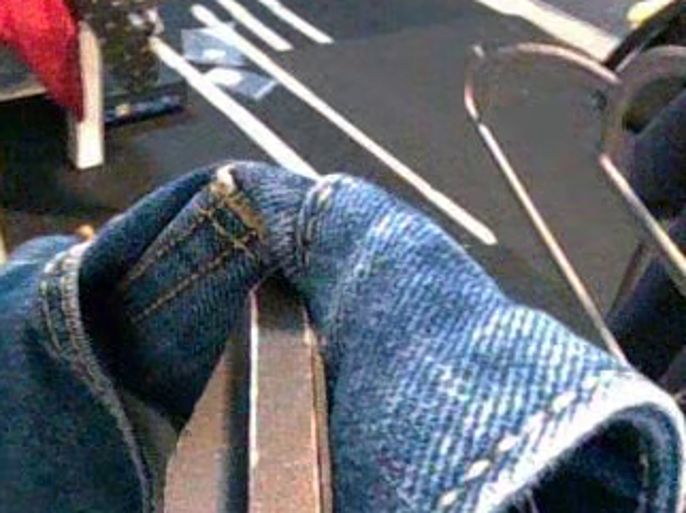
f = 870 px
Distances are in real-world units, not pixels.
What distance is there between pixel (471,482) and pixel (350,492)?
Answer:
0.4 inches.
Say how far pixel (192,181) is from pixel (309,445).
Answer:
1.9 inches.
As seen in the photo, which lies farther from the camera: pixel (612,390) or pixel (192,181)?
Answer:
Pixel (192,181).
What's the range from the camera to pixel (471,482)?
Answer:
2.6 inches.
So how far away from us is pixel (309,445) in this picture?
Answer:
3.0 inches.
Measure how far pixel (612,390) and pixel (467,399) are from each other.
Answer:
0.4 inches.
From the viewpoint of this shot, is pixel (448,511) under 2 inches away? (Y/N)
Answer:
N.
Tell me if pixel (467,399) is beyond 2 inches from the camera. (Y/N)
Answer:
Y.
